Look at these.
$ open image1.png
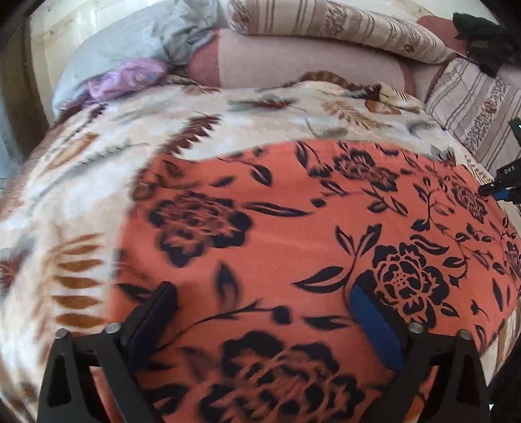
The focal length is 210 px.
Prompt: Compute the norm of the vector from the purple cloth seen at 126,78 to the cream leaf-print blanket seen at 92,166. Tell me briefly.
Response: Somewhere around 32.3 cm.

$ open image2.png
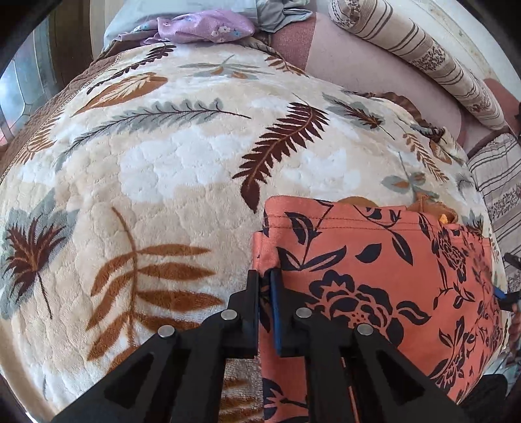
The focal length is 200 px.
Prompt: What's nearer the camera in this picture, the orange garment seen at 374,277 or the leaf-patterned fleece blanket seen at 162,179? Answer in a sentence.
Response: The orange garment is closest.

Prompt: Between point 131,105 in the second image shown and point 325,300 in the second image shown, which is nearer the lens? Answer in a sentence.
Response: Point 325,300 in the second image shown is nearer the lens.

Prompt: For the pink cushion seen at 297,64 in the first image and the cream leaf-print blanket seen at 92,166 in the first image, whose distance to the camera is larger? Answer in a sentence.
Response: It would be the pink cushion.

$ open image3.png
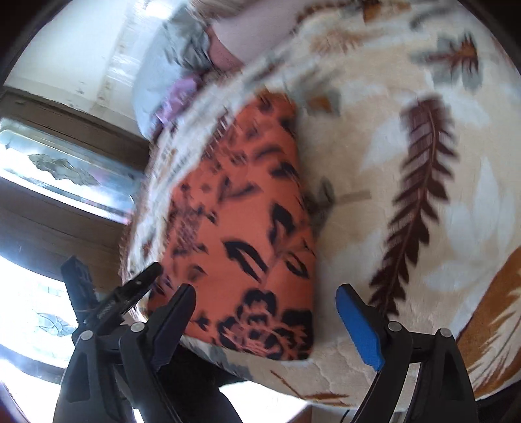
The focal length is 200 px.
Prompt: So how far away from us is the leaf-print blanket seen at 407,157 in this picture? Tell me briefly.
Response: 13.2 cm from the camera.

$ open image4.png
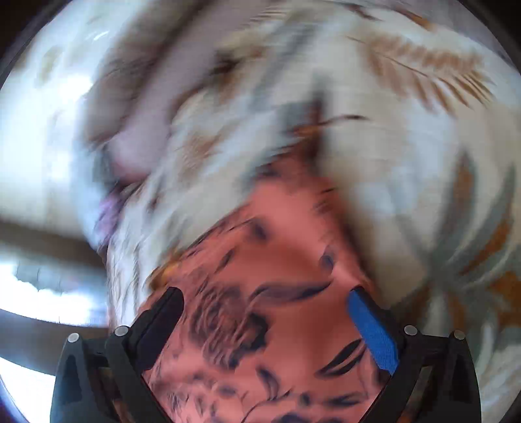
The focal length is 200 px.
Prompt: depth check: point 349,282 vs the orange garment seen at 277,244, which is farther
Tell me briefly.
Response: Probably the orange garment seen at 277,244.

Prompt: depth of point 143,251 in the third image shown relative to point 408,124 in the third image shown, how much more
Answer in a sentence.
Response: Depth difference is 33.4 cm.

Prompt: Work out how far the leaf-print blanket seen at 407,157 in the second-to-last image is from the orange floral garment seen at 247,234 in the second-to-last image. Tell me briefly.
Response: Around 15.3 cm, point to point.

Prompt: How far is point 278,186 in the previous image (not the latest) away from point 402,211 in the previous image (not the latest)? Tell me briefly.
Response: Close to 10.2 cm.

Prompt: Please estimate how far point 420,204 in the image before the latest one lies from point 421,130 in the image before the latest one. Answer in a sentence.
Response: My estimate is 7.6 cm.

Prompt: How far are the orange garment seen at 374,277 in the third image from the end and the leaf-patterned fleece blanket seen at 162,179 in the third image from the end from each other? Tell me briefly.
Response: Straight line: 17.9 cm.

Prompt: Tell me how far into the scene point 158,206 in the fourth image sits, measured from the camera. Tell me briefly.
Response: Roughly 40.8 cm from the viewpoint.

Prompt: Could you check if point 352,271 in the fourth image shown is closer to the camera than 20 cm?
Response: Yes.

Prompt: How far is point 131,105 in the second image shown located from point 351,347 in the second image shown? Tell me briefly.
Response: Best guess: 32.6 cm.

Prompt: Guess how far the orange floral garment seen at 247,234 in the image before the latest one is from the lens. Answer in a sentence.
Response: I'd estimate 16.0 cm.

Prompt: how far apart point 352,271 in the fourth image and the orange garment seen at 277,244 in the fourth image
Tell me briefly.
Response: Around 5.9 cm.

